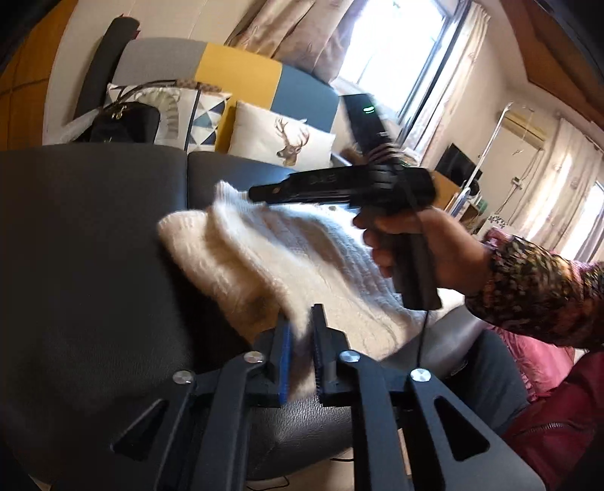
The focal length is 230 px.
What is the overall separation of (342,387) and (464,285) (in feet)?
0.627

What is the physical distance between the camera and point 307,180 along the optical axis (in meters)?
0.184

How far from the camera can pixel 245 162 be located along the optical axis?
49.0cm

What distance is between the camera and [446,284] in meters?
0.194

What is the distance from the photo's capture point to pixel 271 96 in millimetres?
883

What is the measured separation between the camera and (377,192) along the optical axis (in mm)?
169

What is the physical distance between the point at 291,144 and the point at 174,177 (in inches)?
28.01

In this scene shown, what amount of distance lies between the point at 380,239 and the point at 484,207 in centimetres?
307.0

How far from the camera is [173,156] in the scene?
37.8cm

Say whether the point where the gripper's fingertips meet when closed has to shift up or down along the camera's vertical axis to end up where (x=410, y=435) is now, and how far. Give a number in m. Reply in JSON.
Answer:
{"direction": "down", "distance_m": 0.022}

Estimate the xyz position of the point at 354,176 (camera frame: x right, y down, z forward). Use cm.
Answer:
(4.4, -5.9, 16.9)

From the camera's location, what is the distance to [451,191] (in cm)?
196.6

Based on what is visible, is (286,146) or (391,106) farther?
(391,106)

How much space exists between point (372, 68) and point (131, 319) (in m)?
1.925

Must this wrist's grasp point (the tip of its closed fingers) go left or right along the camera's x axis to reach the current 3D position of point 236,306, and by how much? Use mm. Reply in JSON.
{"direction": "left", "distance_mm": 39}

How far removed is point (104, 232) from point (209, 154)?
33.9 centimetres

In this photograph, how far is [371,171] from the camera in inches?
6.45

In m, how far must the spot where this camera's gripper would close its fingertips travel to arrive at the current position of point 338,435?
0.107

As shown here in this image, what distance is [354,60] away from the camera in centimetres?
118.4

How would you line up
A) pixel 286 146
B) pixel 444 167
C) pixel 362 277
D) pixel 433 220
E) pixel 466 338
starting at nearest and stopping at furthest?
1. pixel 433 220
2. pixel 362 277
3. pixel 466 338
4. pixel 286 146
5. pixel 444 167

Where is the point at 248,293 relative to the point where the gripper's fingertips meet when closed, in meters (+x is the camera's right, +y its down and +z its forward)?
(-0.031, -0.009, 0.016)

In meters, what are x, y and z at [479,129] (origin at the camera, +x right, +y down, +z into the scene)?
(2.273, -1.545, 1.927)

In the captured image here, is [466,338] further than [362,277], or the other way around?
[466,338]

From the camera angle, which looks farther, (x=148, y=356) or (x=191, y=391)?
(x=148, y=356)

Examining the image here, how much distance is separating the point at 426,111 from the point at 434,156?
0.412 m

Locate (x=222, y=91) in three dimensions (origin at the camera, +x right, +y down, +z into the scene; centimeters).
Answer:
(-29.8, -64.6, 73.0)

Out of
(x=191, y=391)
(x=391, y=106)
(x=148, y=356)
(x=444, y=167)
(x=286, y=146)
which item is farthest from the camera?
(x=444, y=167)
